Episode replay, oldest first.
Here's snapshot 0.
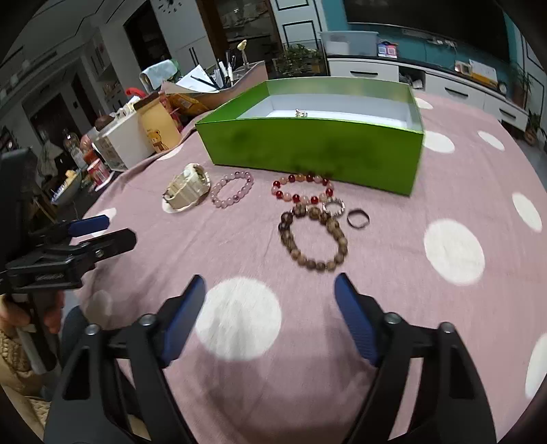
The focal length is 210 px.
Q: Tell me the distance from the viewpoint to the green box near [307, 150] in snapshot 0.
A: approximately 20.7 cm
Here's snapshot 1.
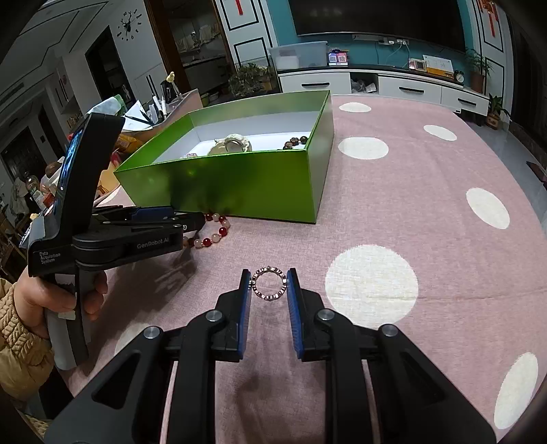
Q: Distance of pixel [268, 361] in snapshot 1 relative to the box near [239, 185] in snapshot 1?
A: approximately 14.0 cm
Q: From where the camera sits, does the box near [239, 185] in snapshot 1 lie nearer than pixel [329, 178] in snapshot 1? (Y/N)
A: Y
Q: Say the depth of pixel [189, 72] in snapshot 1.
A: approximately 233.6 cm
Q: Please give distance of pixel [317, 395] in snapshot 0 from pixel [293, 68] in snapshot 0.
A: approximately 214.8 cm
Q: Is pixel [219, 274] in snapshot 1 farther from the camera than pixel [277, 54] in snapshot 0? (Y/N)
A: N
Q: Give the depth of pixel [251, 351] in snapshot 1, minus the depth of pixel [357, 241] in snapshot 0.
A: -4.6 cm
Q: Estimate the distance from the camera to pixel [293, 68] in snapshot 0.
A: approximately 158.0 cm
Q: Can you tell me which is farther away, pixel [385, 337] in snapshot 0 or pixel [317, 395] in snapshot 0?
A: pixel [317, 395] in snapshot 0
